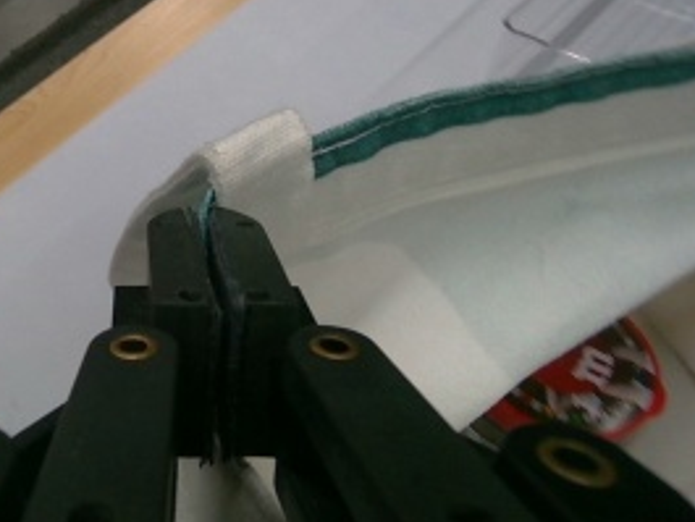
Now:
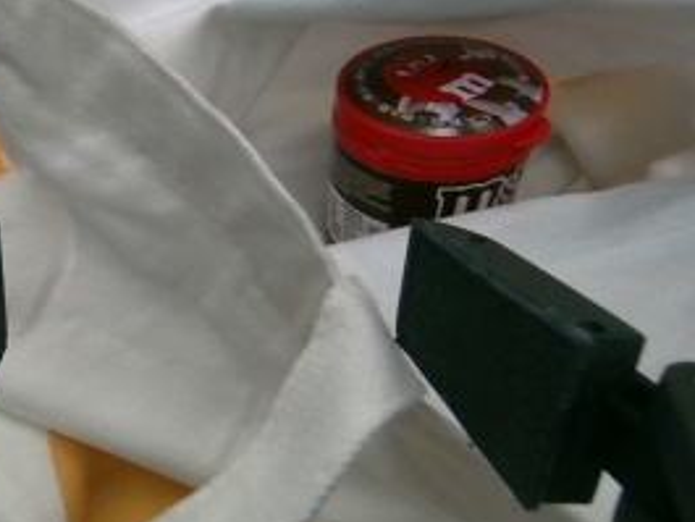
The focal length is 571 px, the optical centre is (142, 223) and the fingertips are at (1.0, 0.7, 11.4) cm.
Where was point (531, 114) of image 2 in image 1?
[654, 390]
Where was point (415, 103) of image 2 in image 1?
[562, 397]
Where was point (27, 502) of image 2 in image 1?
out of view
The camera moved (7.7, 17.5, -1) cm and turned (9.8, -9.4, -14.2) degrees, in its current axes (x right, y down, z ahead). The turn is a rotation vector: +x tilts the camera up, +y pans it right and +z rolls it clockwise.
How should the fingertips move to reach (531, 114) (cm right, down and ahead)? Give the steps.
Same point in image 1: (654, 390)
Lens distortion: small
Corrected for the turn = (654, 390) rotated by (-9.8, 9.4, 14.2) degrees = (829, 724)
Shift in y = 724 − 114 = 610 px
Pixels from centre = 724 − 223 = 501 px
Depth = (focal length × move down − pixels from centre × move ahead) ÷ shift = (571 × 17.5 − 501 × (-1)) ÷ 610 = (9992.5 − (-501)) ÷ 610 = 10493.5 ÷ 610 = 17.2 cm
Right of the camera = (x − centre x) × depth ÷ focal length = (531 − 142) × 17.2 ÷ 571 = 11.7 cm
Down from the camera = (y − centre y) × depth ÷ focal length = (114 − 223) × 17.2 ÷ 571 = -3.3 cm
Offset = (right, down, depth) − fingertips = (11.7, -3.3, 17.2) − (1.0, 0.7, 11.4) = (10.7, -4.0, 5.8) cm
Between the fingers? no
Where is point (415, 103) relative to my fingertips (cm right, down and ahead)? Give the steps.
Same point in image 1: (562, 397)
Lens distortion: small
Corrected for the turn = (562, 397) rotated by (-9.8, 9.4, 14.2) degrees = (693, 689)
Shift in y = 689 − 103 = 586 px
Pixels from centre = 689 − 223 = 466 px
Depth = (focal length × move down − pixels from centre × move ahead) ÷ shift = (571 × 17.5 − 466 × (-1)) ÷ 586 = (9992.5 − (-466)) ÷ 586 = 10458.5 ÷ 586 = 17.8 cm
Right of the camera = (x − centre x) × depth ÷ focal length = (415 − 142) × 17.8 ÷ 571 = 8.5 cm
Down from the camera = (y − centre y) × depth ÷ focal length = (103 − 223) × 17.8 ÷ 571 = -3.7 cm
Offset = (right, down, depth) − fingertips = (8.5, -3.7, 17.8) − (1.0, 0.7, 11.4) = (7.5, -4.4, 6.4) cm
Between the fingers? no
